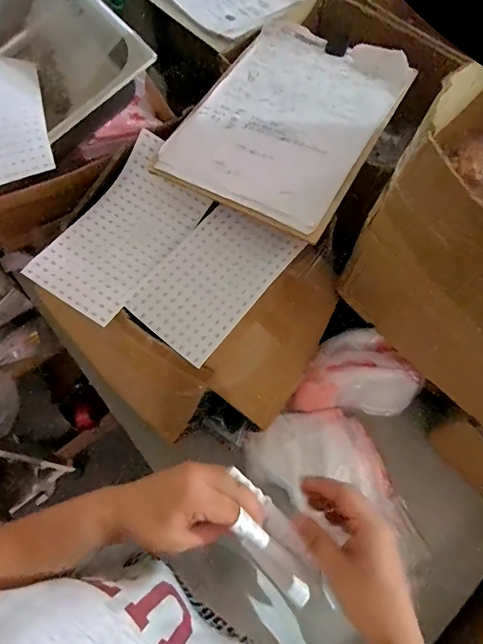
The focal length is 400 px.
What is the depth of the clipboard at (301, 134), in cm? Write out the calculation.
Edges: (373, 45), (267, 222)
Real size ≈ 26.4 cm
Size in the image = √((373 − 267)² + (222 − 45)²) = 206 px
Distance = focal length × real size ÷ size in the image = 400 × 26.4 ÷ 206 = 51.3 cm
